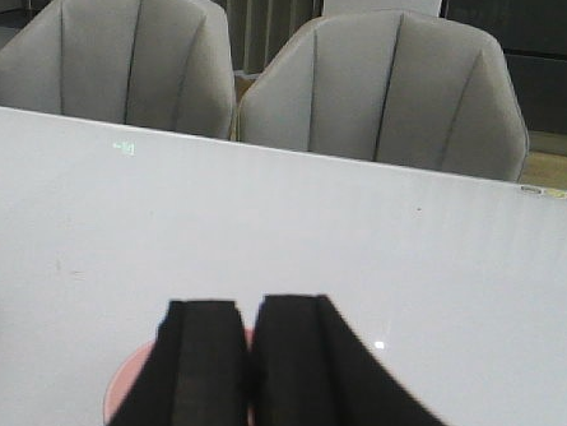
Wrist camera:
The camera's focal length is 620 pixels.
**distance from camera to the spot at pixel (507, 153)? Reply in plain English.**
Looks like 101.3 centimetres.

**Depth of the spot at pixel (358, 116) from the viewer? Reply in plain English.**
The spot at pixel (358, 116) sits about 116.4 centimetres away.

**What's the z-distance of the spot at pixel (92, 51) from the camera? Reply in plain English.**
Roughly 120.5 centimetres.

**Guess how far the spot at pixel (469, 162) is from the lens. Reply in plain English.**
Somewhere near 106.8 centimetres.

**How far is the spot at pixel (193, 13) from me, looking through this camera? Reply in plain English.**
That's 117.7 centimetres.

